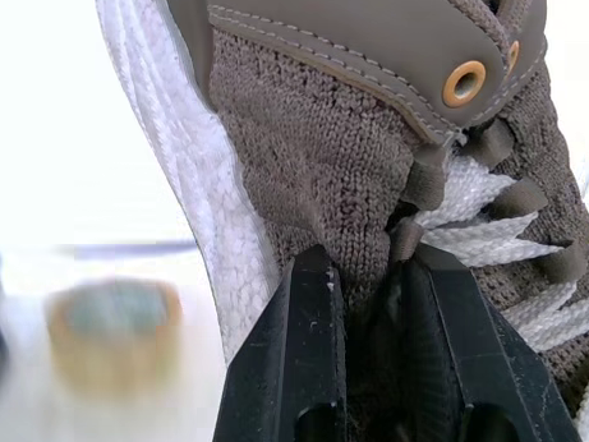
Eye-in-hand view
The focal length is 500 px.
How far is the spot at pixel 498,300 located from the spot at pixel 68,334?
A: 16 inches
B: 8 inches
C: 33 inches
A
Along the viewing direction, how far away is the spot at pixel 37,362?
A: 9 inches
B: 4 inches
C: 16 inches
C
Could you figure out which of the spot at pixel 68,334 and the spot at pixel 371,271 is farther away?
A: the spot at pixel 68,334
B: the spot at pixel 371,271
A
